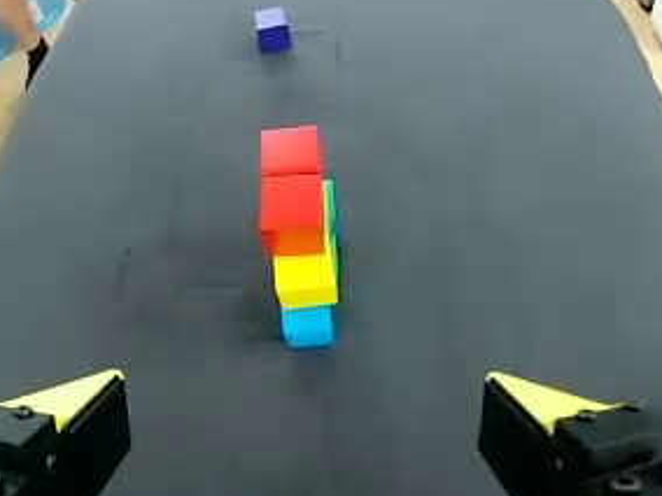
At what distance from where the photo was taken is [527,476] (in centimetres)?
8.4

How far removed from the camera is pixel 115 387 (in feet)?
0.34

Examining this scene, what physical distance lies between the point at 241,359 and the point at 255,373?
0.01 metres

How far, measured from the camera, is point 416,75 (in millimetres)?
427

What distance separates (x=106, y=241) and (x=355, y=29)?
31.4 cm

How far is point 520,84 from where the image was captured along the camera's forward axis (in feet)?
1.37

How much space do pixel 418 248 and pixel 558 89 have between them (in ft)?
0.73

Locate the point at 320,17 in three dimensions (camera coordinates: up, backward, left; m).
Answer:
(0.239, -0.471, 0.009)

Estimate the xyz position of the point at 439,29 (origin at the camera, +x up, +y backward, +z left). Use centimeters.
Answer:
(22.0, -45.5, -11.3)

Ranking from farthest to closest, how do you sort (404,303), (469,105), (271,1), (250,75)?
(271,1), (250,75), (469,105), (404,303)

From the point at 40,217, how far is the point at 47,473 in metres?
0.37

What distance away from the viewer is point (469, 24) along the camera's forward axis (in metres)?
0.46

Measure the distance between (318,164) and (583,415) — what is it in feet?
0.63

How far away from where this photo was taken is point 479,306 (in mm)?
330

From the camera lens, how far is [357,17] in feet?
1.53

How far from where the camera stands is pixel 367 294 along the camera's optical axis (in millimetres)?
338

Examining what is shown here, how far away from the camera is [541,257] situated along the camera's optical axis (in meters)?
0.34

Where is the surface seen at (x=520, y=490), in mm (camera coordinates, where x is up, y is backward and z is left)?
(-50, -86, -39)

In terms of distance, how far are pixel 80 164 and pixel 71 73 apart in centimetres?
14.0

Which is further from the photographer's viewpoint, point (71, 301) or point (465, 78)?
point (465, 78)

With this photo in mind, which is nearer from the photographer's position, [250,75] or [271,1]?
[250,75]

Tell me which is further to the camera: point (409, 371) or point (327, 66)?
point (327, 66)

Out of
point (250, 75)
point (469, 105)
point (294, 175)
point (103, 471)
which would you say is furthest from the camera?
point (250, 75)
